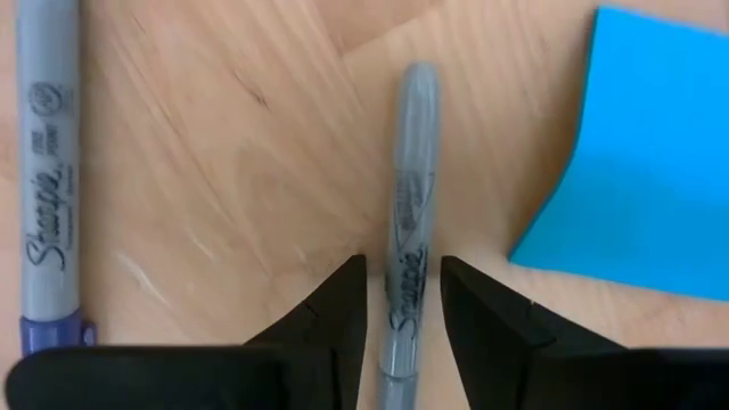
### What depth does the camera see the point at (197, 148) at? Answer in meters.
0.096 m or so.

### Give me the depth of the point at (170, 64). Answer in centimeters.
8.9 cm.

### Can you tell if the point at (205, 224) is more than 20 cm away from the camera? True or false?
False.

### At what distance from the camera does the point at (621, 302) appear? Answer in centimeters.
The depth is 11.8 cm.

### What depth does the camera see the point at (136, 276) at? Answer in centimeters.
Estimated at 10.6 cm.

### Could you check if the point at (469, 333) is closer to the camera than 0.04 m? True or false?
False.

